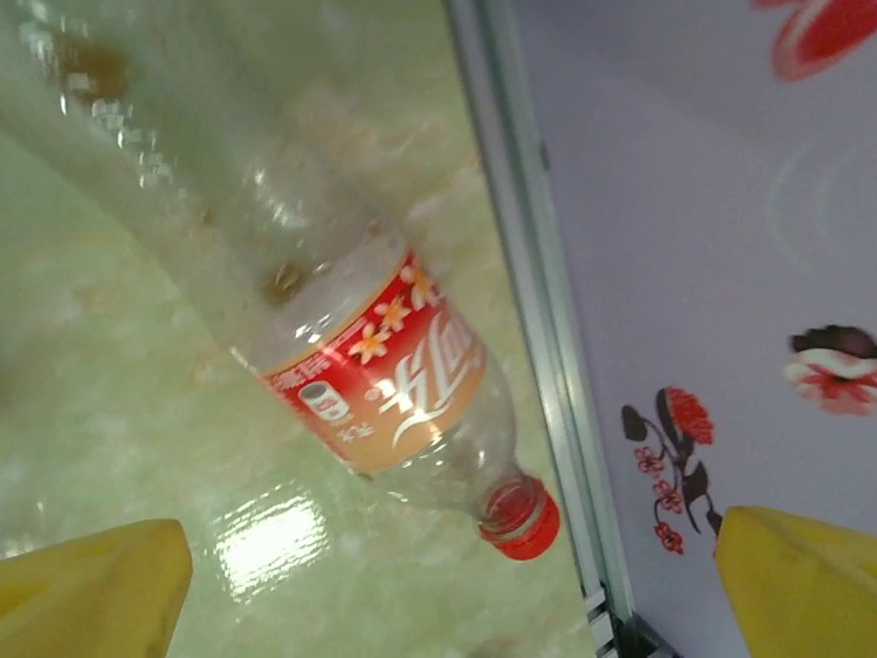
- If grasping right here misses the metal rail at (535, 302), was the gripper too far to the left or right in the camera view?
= left
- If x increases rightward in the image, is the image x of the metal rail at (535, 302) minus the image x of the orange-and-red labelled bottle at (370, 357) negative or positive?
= positive
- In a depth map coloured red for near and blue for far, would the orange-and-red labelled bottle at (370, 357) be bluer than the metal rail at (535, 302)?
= no
